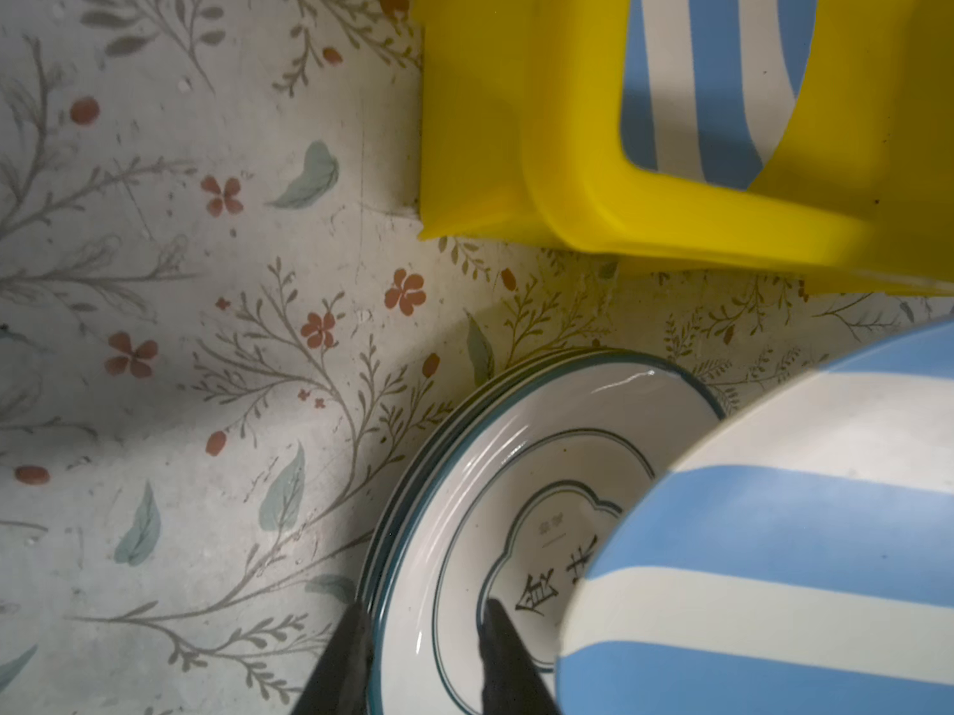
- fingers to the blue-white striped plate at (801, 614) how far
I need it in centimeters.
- ~12.4 cm.
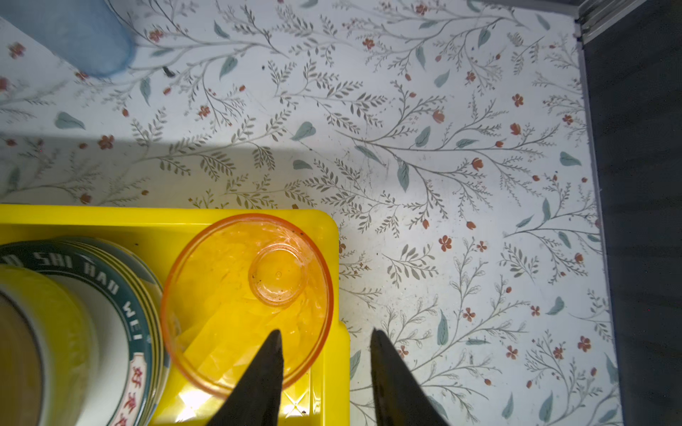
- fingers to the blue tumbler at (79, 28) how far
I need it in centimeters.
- ~32.8 cm.
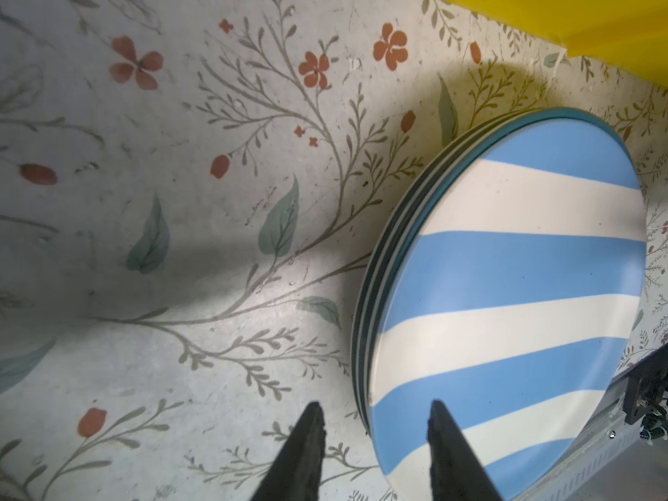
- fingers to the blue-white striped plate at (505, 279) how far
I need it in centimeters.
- ~9.9 cm.
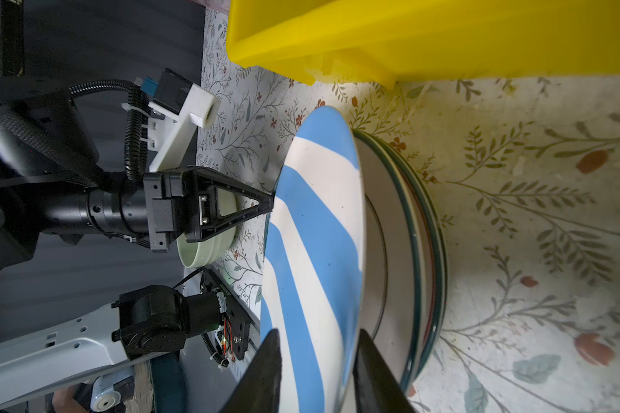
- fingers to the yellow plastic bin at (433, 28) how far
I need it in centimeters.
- ~11.3 cm.
